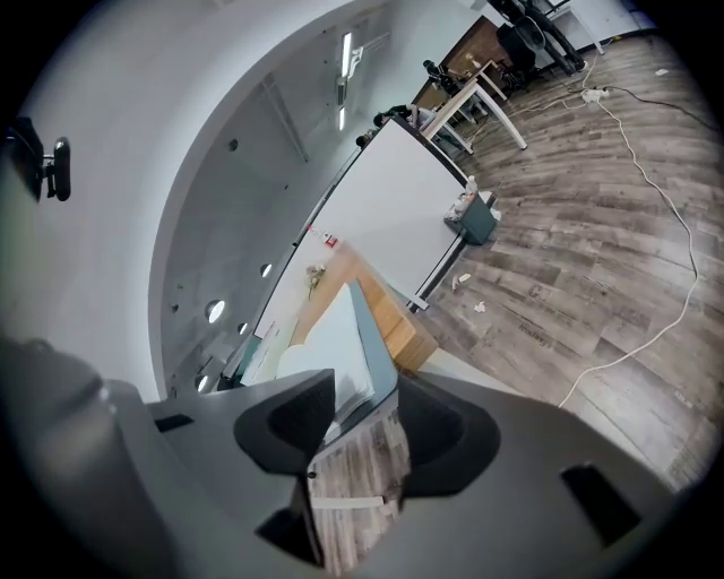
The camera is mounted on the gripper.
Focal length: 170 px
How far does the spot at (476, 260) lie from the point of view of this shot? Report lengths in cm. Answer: 99.4
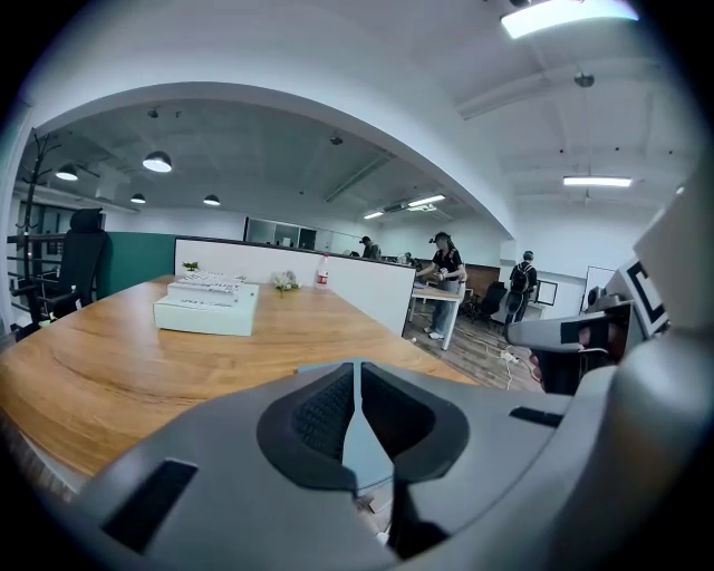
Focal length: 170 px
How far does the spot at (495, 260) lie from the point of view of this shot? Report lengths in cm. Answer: 357.4
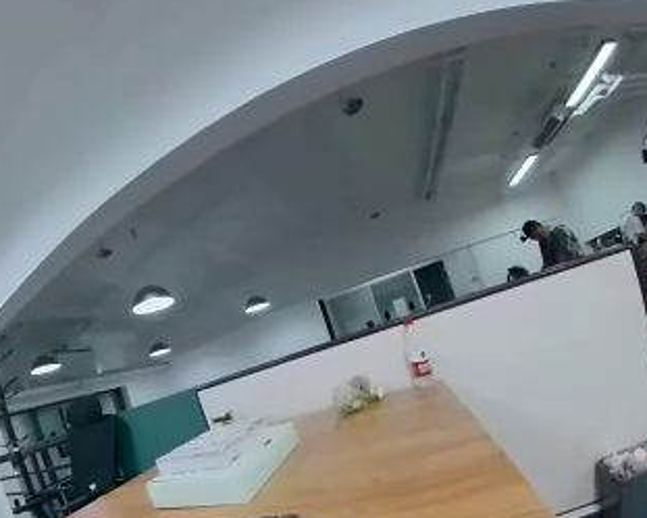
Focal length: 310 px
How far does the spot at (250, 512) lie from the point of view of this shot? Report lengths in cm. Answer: 36.3
